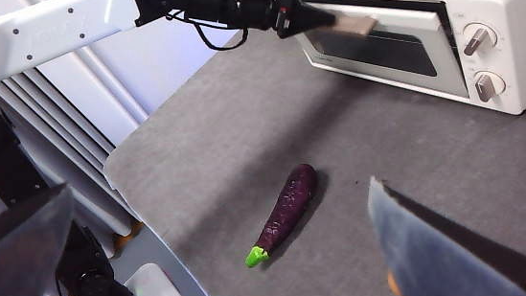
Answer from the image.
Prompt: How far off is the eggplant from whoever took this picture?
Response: Depth: 61.1 centimetres.

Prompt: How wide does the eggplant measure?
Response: Best guess: 3.8 centimetres.

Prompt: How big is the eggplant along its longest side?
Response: My estimate is 15.0 centimetres.

